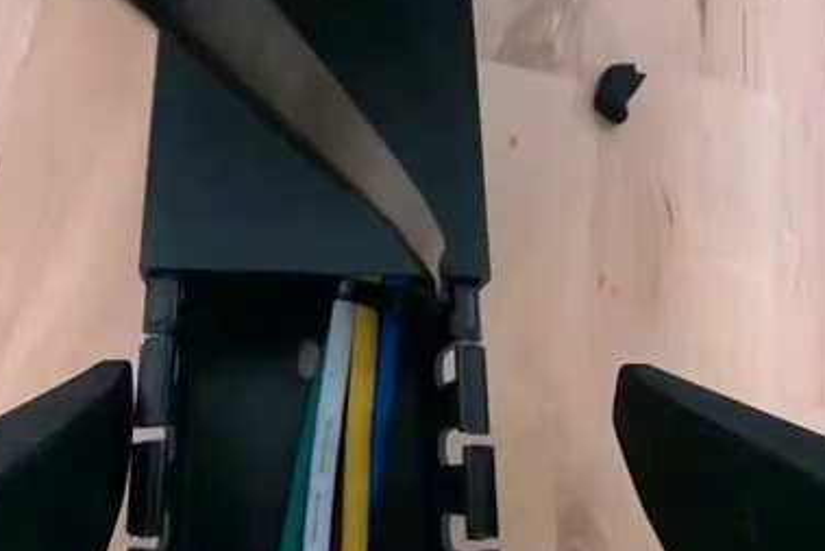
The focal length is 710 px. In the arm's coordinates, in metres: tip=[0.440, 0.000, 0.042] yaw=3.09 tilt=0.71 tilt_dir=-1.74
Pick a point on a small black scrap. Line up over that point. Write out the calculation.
Small black scrap: pixel (623, 79)
Spot straight below the gripper: (375, 415)
Gap right in the image ≈ 0.063 m
Gap up in the image ≈ 0.080 m
Image right, in the arm's axes = (cos(yaw), sin(yaw)) = (cos(3.09), sin(3.09)) = (-0.999, 0.052)
Image up, in the arm's axes = (-sin(yaw), cos(yaw)) = (-0.052, -0.999)
Move = gap right × image right + gap up × image up = 0.063 × (-0.999, 0.052) + 0.080 × (-0.052, -0.999) = (-0.067, -0.077) m
New position = tip + move = (0.440, 0.000) + (-0.067, -0.077) = (0.373, -0.077) m
Distance to move = √((-0.067)² + (-0.077)²) = 0.102 m
Already lined up (within 0.02 m)? 0.102 ≥ 0.02, so no
